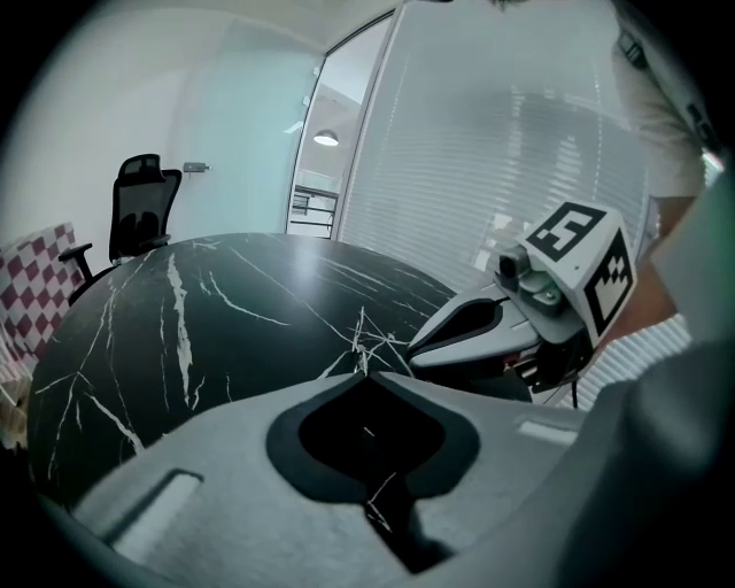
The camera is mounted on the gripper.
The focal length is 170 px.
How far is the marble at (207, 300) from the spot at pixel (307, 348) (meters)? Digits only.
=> 0.165
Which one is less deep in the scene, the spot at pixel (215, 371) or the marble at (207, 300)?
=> spot at pixel (215, 371)
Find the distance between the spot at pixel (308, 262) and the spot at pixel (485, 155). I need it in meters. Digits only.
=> 0.602
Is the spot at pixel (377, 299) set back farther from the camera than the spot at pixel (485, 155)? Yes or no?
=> No
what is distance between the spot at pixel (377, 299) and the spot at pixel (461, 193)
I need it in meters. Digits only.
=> 0.452
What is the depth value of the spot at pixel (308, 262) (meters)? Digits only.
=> 0.389
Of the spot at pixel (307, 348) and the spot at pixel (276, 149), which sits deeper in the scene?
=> spot at pixel (276, 149)
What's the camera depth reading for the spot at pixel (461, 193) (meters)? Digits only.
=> 0.465
